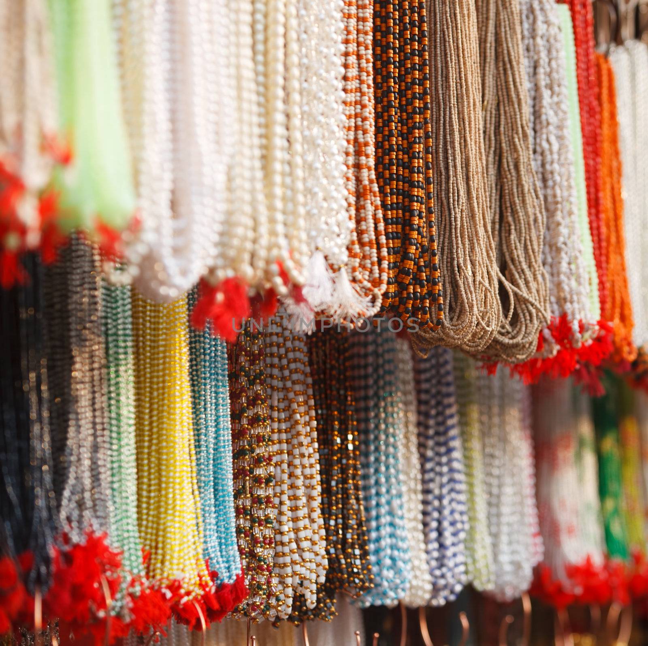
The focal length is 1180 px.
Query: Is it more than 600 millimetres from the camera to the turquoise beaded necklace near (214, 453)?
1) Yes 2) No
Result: 1
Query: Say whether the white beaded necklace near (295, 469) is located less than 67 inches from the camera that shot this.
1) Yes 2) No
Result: 1
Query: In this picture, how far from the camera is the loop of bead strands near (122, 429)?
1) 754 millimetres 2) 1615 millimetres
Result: 1
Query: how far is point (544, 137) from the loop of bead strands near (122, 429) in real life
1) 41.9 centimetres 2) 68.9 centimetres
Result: 1
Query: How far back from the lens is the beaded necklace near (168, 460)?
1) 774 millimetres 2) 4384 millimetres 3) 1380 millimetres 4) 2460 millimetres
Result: 1
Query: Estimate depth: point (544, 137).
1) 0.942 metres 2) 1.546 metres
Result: 1
